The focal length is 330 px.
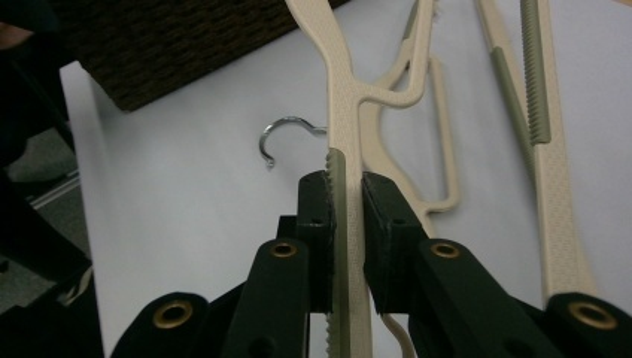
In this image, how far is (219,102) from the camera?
0.329 metres

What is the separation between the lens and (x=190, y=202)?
0.266 metres

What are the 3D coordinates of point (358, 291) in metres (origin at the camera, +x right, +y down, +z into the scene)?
(0.011, 0.028, 0.080)

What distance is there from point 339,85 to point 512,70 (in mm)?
238

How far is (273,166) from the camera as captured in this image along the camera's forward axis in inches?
10.52

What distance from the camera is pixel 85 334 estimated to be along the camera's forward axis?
1.078 feet

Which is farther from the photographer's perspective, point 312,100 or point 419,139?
point 312,100

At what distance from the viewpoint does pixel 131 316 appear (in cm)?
22.1

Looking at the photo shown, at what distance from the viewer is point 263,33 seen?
35.3 centimetres

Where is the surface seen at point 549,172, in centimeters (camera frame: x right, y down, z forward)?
(7.0, -0.2, 9.6)

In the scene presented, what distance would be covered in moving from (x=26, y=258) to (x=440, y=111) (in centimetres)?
58.5

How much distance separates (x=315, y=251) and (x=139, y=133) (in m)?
0.320

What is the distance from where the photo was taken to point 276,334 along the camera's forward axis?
0.046 m

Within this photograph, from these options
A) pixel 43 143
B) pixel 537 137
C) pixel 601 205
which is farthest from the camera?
pixel 43 143

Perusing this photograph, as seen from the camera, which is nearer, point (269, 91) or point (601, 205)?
point (601, 205)

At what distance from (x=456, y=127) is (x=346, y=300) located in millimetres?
212

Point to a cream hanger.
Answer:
(339, 96)

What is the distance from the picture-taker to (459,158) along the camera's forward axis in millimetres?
235
